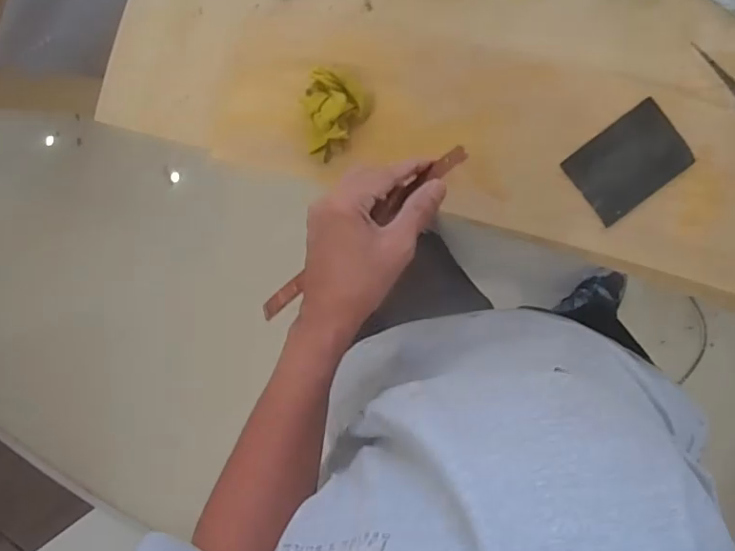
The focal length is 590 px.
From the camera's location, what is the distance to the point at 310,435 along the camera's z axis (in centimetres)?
42.5

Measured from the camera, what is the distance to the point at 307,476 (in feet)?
1.370

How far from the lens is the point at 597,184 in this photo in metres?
0.514

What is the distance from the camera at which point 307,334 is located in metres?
0.421

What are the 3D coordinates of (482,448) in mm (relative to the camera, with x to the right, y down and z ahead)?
(69, 106, 342)

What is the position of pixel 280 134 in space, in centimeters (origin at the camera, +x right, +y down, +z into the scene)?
(-9.7, -15.1, 61.4)

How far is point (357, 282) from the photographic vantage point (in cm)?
42.2

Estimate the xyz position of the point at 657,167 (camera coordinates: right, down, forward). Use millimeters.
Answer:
(266, -105, 491)

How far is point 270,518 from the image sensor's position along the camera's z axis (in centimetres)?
38.9

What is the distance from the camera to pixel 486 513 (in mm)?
259

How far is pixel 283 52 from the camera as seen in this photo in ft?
2.039

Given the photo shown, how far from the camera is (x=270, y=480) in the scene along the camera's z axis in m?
0.395
